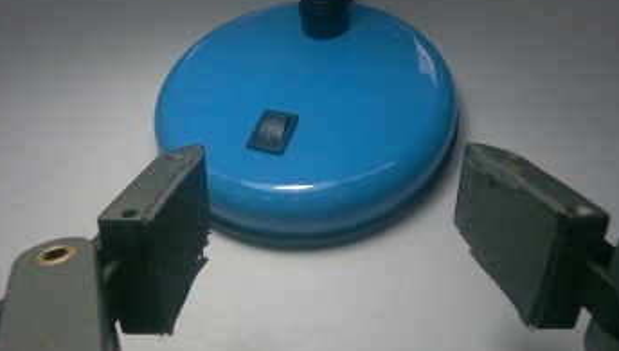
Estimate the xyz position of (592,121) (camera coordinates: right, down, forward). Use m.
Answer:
(0.133, -0.025, 0.184)

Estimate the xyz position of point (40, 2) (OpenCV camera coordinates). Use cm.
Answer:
(-20.3, -13.0, 28.9)

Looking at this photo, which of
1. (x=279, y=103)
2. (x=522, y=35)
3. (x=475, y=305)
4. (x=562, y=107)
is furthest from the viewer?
(x=522, y=35)

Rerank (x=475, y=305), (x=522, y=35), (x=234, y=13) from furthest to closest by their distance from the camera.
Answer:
(x=234, y=13)
(x=522, y=35)
(x=475, y=305)

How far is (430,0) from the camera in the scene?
249 mm

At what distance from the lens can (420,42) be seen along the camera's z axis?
188 millimetres

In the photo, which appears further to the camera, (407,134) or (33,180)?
(33,180)

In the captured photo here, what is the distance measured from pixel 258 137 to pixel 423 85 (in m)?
0.076

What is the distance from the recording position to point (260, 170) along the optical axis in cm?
15.1

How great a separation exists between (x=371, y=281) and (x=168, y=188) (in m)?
0.095

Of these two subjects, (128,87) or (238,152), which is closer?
(238,152)

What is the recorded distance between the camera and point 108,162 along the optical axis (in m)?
0.192

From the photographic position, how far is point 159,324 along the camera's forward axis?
73mm

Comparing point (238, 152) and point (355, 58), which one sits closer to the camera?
point (238, 152)

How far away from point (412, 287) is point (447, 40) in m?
0.149

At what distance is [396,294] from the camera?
0.145 metres

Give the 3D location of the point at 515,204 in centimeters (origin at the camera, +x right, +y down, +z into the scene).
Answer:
(4.2, 0.6, 8.1)

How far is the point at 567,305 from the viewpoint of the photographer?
7.4 centimetres

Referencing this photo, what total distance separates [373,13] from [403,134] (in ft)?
0.271

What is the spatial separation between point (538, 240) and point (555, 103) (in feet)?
0.485

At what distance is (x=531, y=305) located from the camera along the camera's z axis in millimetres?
77

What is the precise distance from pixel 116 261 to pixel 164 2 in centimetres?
25.6

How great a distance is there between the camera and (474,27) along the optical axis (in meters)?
0.230
